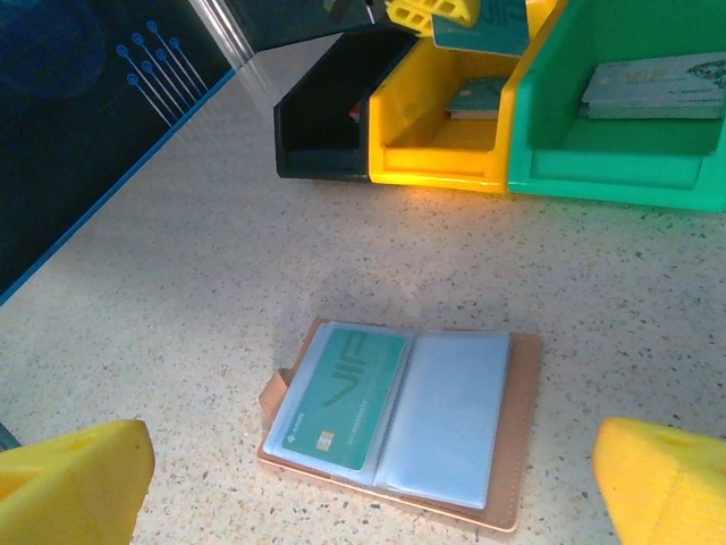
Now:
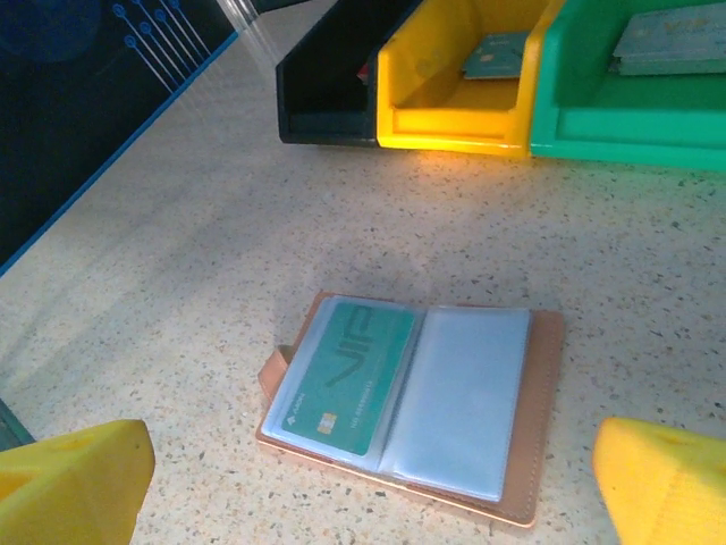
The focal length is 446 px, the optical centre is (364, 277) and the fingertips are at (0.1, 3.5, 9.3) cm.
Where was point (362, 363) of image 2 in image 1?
[356, 384]
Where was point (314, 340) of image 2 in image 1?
[312, 363]
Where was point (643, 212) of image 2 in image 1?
[610, 243]
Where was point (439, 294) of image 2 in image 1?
[427, 319]
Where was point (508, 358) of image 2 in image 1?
[491, 377]
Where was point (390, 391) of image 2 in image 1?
[384, 409]
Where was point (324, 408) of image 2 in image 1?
[322, 426]
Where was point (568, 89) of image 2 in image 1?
[541, 132]
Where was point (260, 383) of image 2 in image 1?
[261, 404]
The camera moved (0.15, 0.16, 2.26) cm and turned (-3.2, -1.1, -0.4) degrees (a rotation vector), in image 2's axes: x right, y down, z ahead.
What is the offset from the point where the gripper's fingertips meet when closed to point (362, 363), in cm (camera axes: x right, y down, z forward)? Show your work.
In image 1: (356, 384)
Lens distortion: small
With the camera's turn undone = (356, 384) rotated by (3.2, 1.1, 0.4) degrees = (364, 358)
Parallax in y = 358 - 363 = -5 px, too small to triangulate
Depth by eye ≈ 25.4 cm
Right of the camera = (x - centre x) * depth / focal length = (362 - 364) * 25.4 / 446 = -0.1 cm
Down from the camera = (y - centre y) * depth / focal length = (363 - 277) * 25.4 / 446 = 4.9 cm
Offset = (right, down, depth) - fingertips = (-0.1, 4.9, 25.4) - (0.1, 3.5, 9.3) = (-0.2, 1.4, 16.1) cm
Would the fingertips close on that exact spot? no
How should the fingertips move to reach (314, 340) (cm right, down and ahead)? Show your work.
In image 1: (312, 363)
Lens distortion: small
With the camera's turn undone = (312, 363) rotated by (3.2, 1.1, 0.4) degrees = (321, 337)
Parallax in x = 321 - 314 = 7 px, too small to triangulate
Depth by eye ≈ 27.6 cm
Right of the camera = (x - centre x) * depth / focal length = (314 - 364) * 27.6 / 446 = -3.1 cm
Down from the camera = (y - centre y) * depth / focal length = (340 - 277) * 27.6 / 446 = 3.9 cm
Offset = (right, down, depth) - fingertips = (-3.1, 3.9, 27.6) - (0.1, 3.5, 9.3) = (-3.2, 0.4, 18.3) cm
Would the fingertips close on that exact spot? no
